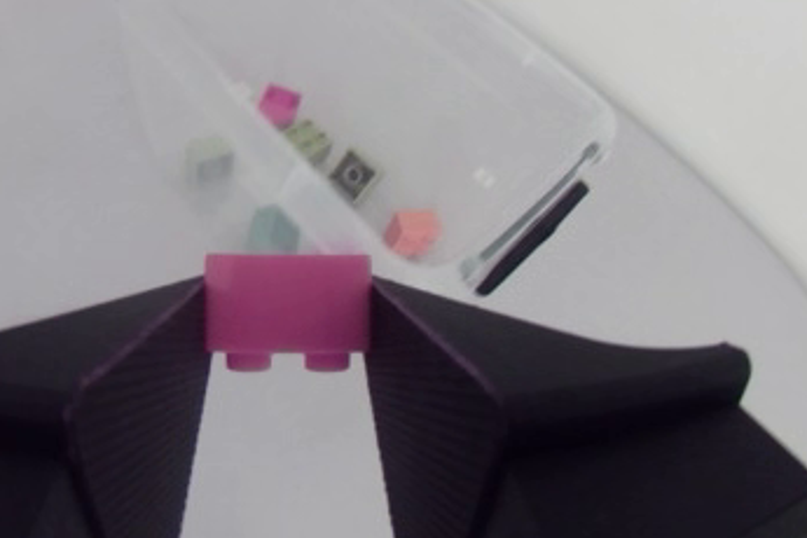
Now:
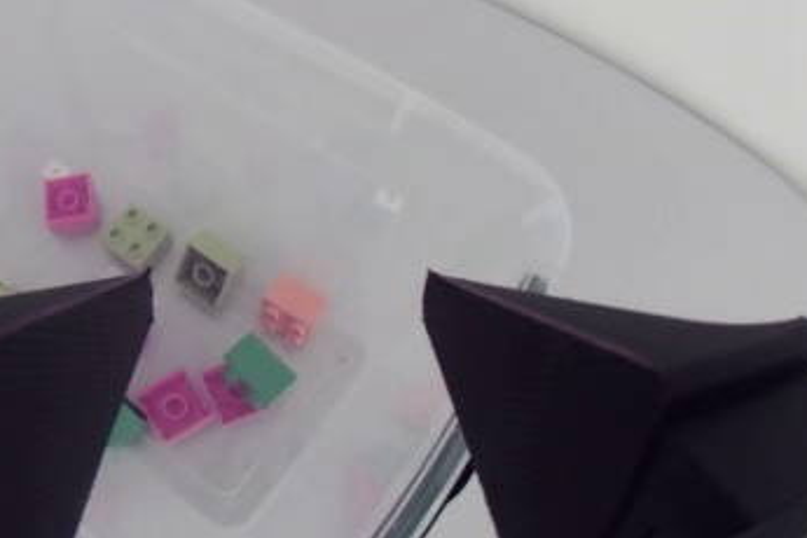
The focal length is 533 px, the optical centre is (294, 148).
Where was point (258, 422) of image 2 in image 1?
hidden
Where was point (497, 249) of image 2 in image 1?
[571, 146]
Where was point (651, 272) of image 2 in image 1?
[668, 289]
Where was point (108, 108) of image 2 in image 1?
[314, 45]
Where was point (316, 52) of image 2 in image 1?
[486, 18]
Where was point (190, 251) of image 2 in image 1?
[348, 155]
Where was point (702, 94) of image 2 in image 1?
[734, 182]
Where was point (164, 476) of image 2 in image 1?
hidden
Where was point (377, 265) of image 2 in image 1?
[486, 175]
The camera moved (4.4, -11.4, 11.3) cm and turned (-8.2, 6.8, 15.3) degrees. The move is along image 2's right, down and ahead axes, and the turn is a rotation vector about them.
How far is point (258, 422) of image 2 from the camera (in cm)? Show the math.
In image 1: hidden, so can't triangulate
Depth ≈ 26.7 cm
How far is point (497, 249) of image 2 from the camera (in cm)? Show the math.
In image 1: (571, 146)
Lens distortion: too large to triangulate
Depth ≈ 17.5 cm
